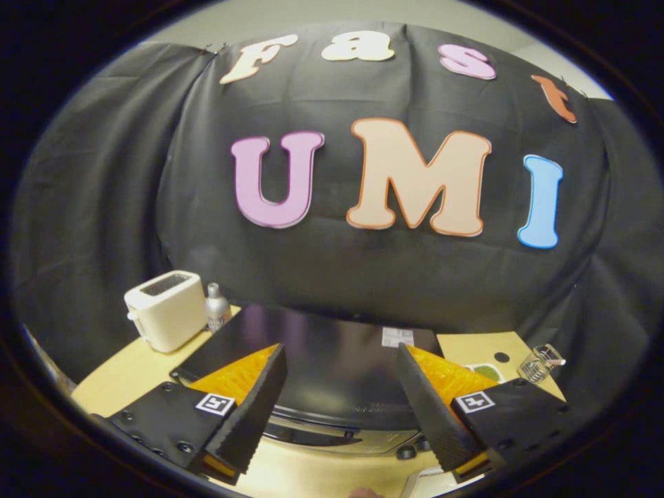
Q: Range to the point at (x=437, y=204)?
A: 52.2 cm.
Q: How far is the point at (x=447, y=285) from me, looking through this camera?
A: 57.7 cm.
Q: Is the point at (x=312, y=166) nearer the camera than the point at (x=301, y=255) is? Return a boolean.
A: True
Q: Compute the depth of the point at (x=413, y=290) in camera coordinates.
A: 60.5 cm.
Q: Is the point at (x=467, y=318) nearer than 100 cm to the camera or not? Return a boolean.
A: True
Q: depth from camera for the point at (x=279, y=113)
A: 53.0 cm.
